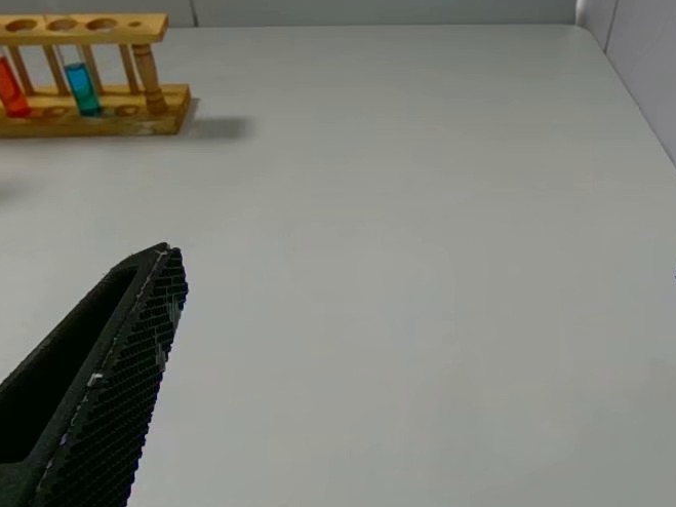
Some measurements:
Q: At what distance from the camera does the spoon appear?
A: I'd need a view that shows the spoon, and this one doesn't.
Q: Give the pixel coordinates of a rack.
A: 29,30
